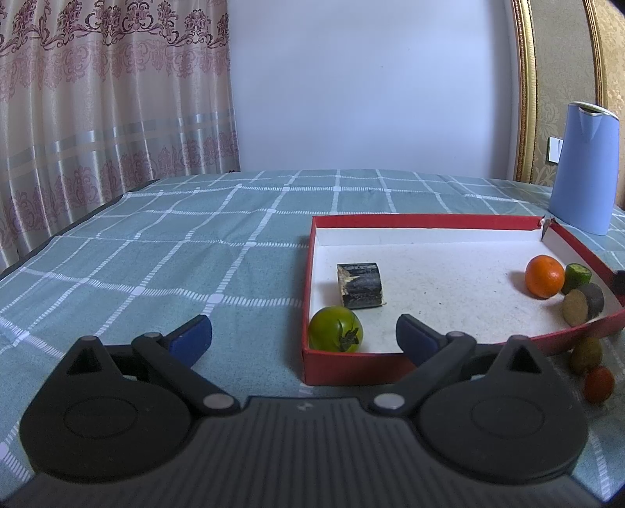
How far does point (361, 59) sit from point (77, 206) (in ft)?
3.766

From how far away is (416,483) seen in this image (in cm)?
3.5

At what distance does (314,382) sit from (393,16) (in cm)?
121.3

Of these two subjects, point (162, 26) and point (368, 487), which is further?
point (162, 26)

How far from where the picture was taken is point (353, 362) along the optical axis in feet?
0.472

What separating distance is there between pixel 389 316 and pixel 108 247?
14.36 inches

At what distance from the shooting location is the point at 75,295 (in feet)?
0.782

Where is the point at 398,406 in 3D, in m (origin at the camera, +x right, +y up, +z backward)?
(0.022, -0.037, -0.058)

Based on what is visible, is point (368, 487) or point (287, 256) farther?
point (287, 256)

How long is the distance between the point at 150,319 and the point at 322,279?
0.512 ft

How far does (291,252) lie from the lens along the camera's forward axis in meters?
0.309

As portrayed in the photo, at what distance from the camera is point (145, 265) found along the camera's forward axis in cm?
29.3

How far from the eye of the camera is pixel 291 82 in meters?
1.088

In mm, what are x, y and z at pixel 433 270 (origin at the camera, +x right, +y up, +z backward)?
(123, -22, -260)

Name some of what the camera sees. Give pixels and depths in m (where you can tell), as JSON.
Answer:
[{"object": "checked tablecloth", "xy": [175, 242], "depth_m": 0.339}, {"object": "green tomato", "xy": [335, 329], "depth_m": 0.161}, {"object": "blue jug", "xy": [584, 167]}, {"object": "red tray", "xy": [425, 220], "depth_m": 0.303}]

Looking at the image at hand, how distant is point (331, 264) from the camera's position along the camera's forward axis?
282mm

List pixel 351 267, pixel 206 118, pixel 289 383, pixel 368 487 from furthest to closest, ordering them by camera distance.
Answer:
pixel 206 118, pixel 351 267, pixel 289 383, pixel 368 487

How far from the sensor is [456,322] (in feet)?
0.644
